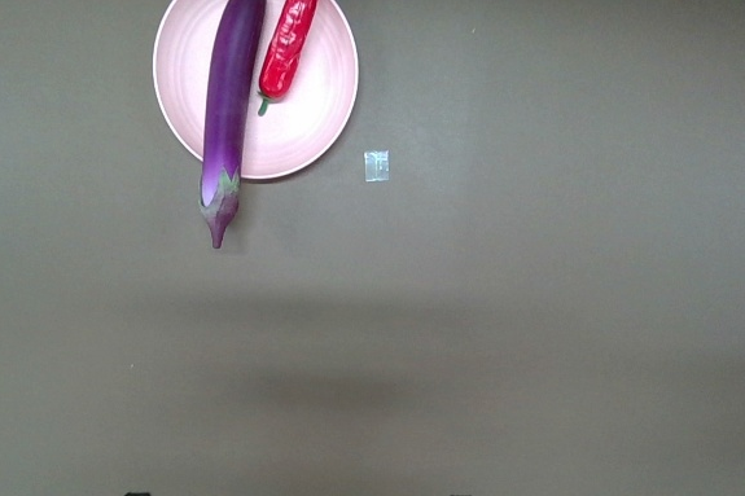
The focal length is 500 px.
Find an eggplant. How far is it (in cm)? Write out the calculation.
Pixel: (242, 18)
Edges: (205, 118), (245, 124)
Size in the image = √((245 − 205)² + (124 − 118)²) = 40 px
Physical size ≈ 3.7 cm
Distance from the camera = focal length × physical size ÷ size in the image = 500 × 3.7 ÷ 40 = 46.2 cm
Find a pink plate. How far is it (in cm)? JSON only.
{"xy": [302, 124], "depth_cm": 50.8}
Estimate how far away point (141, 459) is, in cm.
58.7
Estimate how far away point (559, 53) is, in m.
0.49
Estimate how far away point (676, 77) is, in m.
0.49
